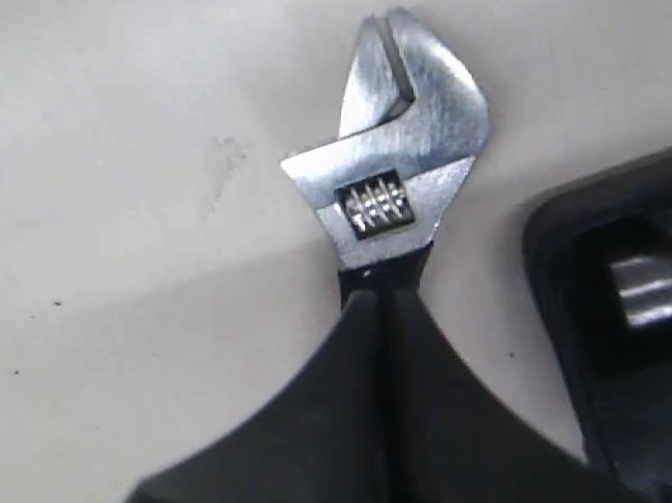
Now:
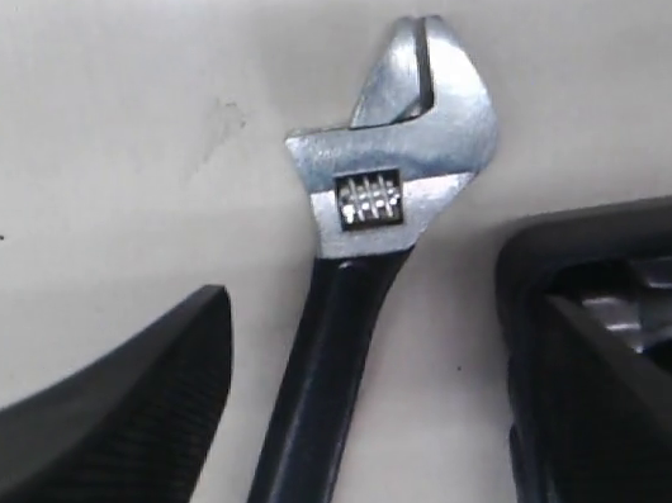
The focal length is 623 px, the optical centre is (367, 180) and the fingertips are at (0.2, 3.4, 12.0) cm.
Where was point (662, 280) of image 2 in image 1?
out of view
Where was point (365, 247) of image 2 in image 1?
[384, 252]
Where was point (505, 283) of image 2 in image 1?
[530, 261]
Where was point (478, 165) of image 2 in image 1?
[475, 148]
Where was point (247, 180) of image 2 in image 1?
[259, 209]
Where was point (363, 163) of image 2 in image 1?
[360, 170]
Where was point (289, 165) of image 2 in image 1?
[291, 186]
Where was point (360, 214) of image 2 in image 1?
[370, 221]
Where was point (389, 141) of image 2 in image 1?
[380, 143]
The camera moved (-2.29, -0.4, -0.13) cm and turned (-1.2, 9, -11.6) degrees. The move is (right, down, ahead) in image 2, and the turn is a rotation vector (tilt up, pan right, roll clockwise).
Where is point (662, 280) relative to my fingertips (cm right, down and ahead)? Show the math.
Match in image 1: out of view, so can't triangulate
Depth by eye ≈ 14.2 cm
Right of the camera = (x - centre x) · depth / focal length = (662 - 367) · 14.2 / 623 = 6.7 cm
Down from the camera = (y - centre y) · depth / focal length = (280 - 180) · 14.2 / 623 = 2.3 cm
From the fingertips = (right, down, depth) - fingertips = (6.7, 2.3, 14.2) - (0.2, 3.4, 12.0) = (6.5, -1.1, 2.2) cm
Between the fingers? no
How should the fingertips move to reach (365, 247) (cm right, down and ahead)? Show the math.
Match in image 1: (384, 252)
Lens distortion: small
Without the rotation = (384, 252) rotated by (1.2, -9, 11.6) degrees = (273, 232)
Parallax in x = 273 - 365 = -92 px
Pixels from centre = 273 - 367 = -94 px
Depth = (focal length · move right - pixels from centre · move ahead) / parallax = (623 · (-2.29) - (-94) · (-0.13)) / (-92) = (-1426.67 - 12.22) / (-92) = -1438.89 / (-92) = 15.6 cm
Right of the camera = (x - centre x) · depth / focal length = (365 - 367) · 15.6 / 623 = -0.1 cm
Down from the camera = (y - centre y) · depth / focal length = (247 - 180) · 15.6 / 623 = 1.7 cm
From the fingertips = (right, down, depth) - fingertips = (-0.1, 1.7, 15.6) - (0.2, 3.4, 12.0) = (-0.3, -1.7, 3.6) cm
Between the fingers? no
